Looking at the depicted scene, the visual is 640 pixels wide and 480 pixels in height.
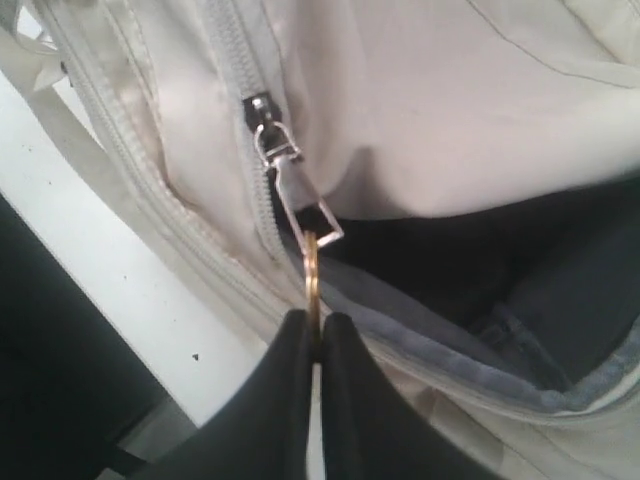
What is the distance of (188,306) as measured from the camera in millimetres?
304

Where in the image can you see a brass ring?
[311, 271]

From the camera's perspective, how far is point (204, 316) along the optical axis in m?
0.305

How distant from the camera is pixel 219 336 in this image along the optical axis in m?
0.305

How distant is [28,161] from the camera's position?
304 millimetres
